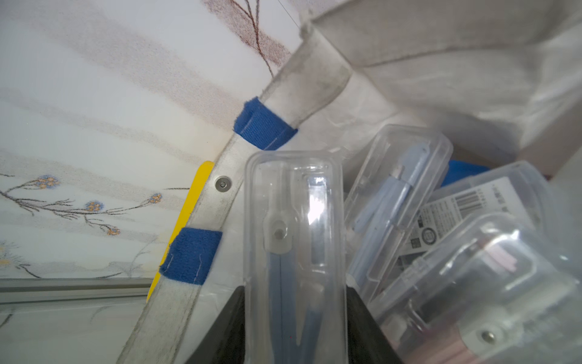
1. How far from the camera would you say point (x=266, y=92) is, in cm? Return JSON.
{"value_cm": 11.8}
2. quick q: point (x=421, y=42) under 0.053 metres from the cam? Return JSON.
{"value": false}
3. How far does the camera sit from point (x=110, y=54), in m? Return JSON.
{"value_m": 0.222}
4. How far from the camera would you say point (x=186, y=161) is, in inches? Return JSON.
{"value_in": 13.1}
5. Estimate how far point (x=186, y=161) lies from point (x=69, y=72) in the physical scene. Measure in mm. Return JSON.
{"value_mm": 154}
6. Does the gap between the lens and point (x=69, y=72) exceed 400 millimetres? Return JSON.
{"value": false}
